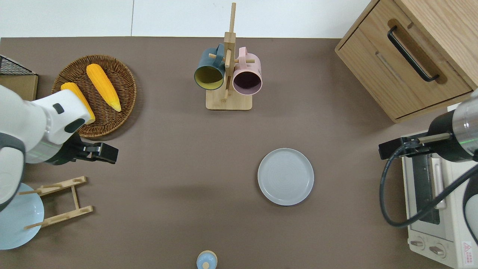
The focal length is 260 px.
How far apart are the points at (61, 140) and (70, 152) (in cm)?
5.4
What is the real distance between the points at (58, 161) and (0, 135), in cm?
15.5
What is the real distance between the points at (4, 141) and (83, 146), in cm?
17.8
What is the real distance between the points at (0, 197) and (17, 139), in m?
0.071
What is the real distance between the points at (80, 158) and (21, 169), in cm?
17.5
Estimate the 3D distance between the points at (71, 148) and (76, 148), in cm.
1.3
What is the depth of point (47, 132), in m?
0.385
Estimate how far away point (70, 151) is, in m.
0.453
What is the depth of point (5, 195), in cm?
31.2
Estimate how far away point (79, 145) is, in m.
0.472
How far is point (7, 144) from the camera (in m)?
0.309
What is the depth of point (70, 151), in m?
0.452
